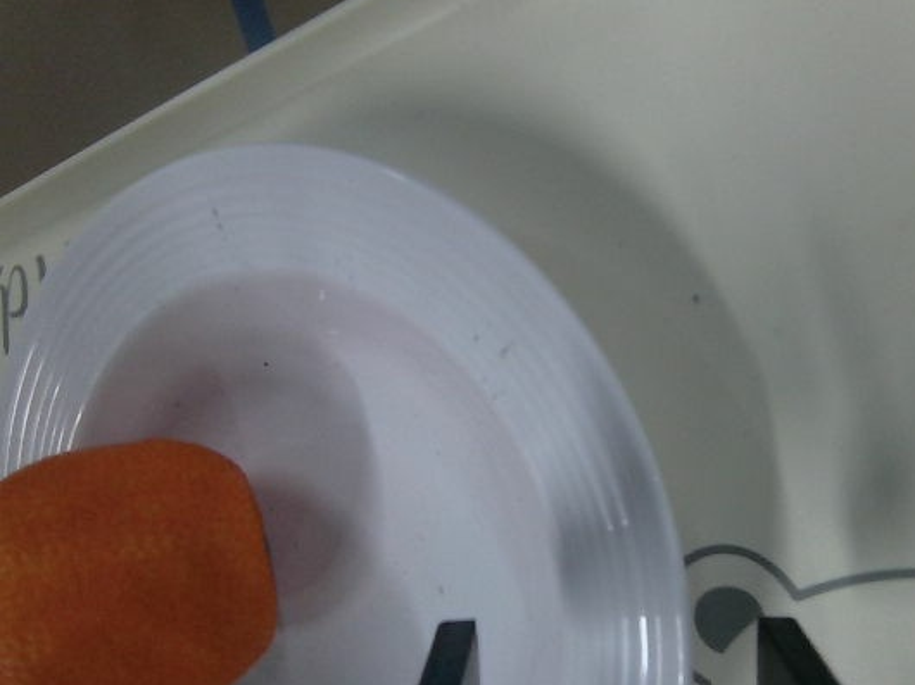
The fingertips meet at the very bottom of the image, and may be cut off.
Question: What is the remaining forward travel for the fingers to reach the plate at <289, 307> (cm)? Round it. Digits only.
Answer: 6

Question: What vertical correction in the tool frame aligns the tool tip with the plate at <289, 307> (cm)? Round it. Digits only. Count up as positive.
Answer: 7

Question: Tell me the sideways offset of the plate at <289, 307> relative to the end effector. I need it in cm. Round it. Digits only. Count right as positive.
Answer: -8

